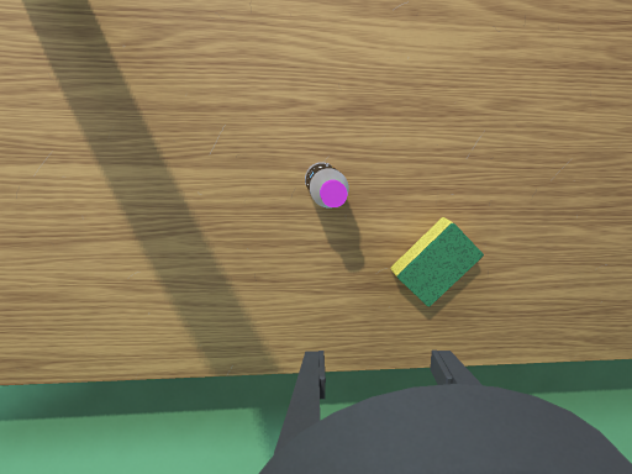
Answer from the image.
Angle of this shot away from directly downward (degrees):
17°
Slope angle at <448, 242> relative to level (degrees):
0°
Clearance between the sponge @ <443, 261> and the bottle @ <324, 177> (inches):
5.8 inches
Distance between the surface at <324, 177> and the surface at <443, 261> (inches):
9.1 inches
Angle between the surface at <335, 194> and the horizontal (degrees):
0°
